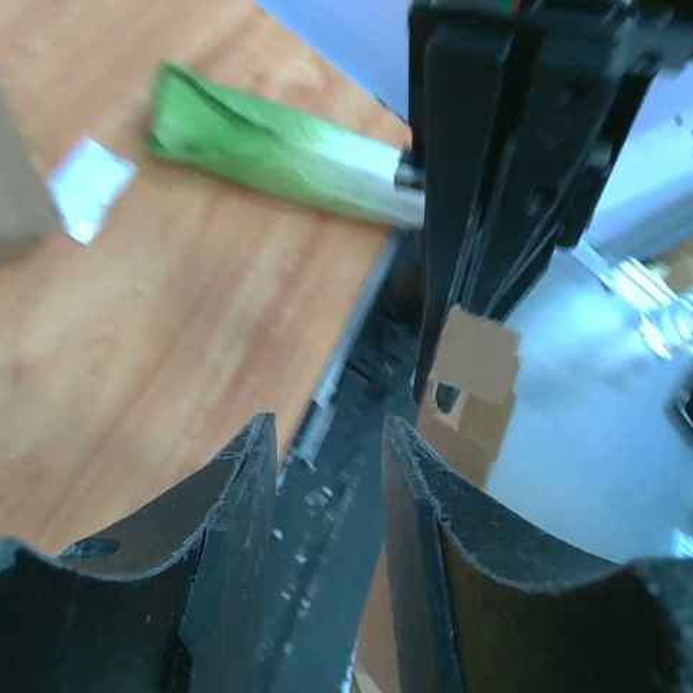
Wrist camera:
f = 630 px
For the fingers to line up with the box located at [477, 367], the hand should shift four centimetres to the right.
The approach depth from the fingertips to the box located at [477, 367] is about three centimetres.
